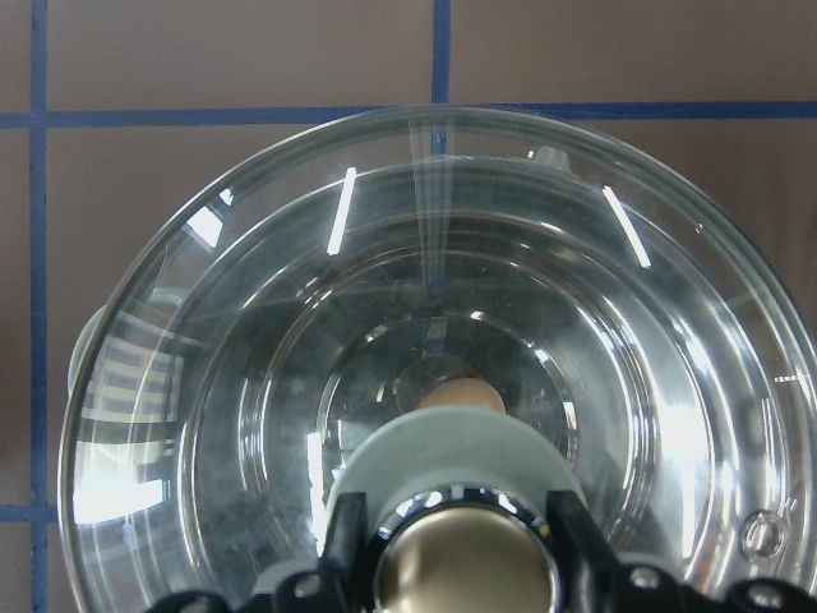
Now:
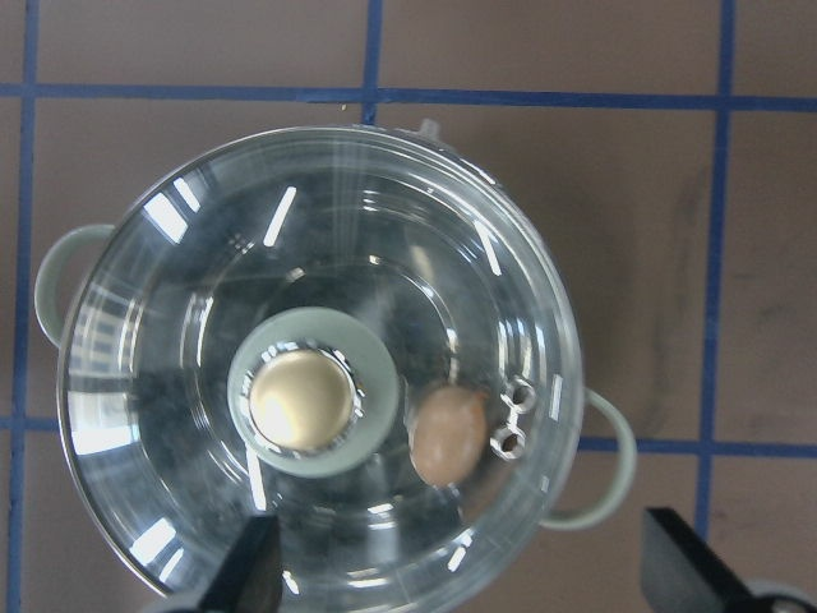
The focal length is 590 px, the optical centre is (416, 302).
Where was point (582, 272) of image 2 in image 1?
hidden
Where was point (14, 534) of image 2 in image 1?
out of view
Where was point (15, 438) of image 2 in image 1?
[36, 532]
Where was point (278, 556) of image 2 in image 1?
on the gripper
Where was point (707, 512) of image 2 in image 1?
out of view
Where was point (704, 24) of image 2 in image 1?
out of view
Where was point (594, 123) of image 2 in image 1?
[711, 136]
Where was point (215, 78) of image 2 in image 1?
[258, 98]
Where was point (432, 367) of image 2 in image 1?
hidden
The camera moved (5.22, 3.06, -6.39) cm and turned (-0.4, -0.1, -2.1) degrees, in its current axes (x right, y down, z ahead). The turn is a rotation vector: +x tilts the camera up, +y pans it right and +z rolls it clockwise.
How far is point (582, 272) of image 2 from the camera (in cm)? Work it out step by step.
In image 1: hidden, so can't triangulate
Depth by eye ≈ 40.3 cm
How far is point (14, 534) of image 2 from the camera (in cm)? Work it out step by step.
In image 1: out of view, so can't triangulate
Depth by eye ≈ 41.5 cm
